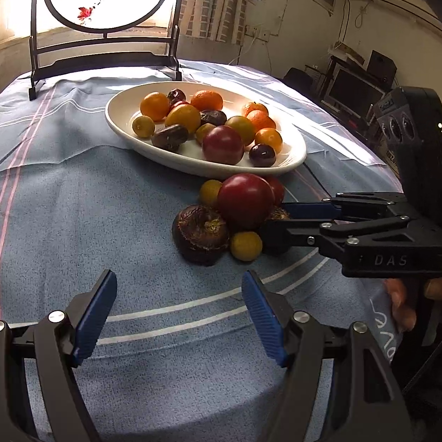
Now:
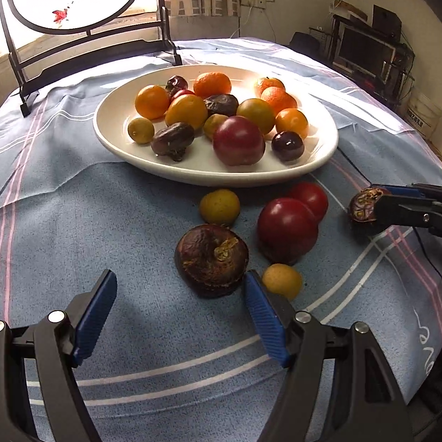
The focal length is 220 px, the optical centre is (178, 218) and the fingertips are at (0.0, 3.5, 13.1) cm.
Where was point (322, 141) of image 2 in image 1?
[291, 156]
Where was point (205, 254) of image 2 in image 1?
[197, 220]
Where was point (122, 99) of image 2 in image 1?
[127, 100]
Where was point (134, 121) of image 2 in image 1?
[139, 118]
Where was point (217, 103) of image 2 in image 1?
[209, 116]
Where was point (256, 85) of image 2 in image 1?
[244, 107]
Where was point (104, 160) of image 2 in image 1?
[110, 144]
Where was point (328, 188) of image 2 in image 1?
[293, 194]
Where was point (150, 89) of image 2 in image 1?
[155, 95]
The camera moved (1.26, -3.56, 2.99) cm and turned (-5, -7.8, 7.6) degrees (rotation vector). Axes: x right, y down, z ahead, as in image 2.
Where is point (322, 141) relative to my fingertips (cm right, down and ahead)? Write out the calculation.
In image 1: (291, 156)
Lens distortion: too large to triangulate
Estimated depth ≈ 16.6 cm
Right of the camera ≈ 13.6 cm
Down from the camera ≈ -7.3 cm
From the fingertips = (right, down, depth) - fingertips = (13.6, -7.3, 16.6) - (0.0, 3.5, 13.1) = (13.6, -10.8, 3.5) cm
Would the fingertips close on that exact spot? no
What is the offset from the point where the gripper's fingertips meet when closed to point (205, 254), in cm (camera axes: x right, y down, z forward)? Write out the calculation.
In image 1: (197, 220)
Lens distortion: small
Corrected for the turn = (197, 220) rotated by (5, 7.8, -7.6) degrees = (227, 196)
Parallax in y = 196 - 254 = -58 px
Pixels from centre = 196 - 218 = -22 px
Depth = (focal length * move down - pixels from centre * move ahead) / parallax = (220 * (-3.56) - (-22) * 2.99) / (-58) = (-783.2 - (-65.78)) / (-58) = -717.42 / (-58) = 12.4 cm
Right of the camera = (x - centre x) * depth / focal length = (205 - 178) * 12.4 / 220 = 1.5 cm
Down from the camera = (y - centre y) * depth / focal length = (254 - 218) * 12.4 / 220 = 2.0 cm
From the fingertips = (right, down, depth) - fingertips = (1.5, 2.0, 12.4) - (0.0, 3.5, 13.1) = (1.5, -1.5, -0.7) cm
Would the fingertips close on that exact spot? maybe
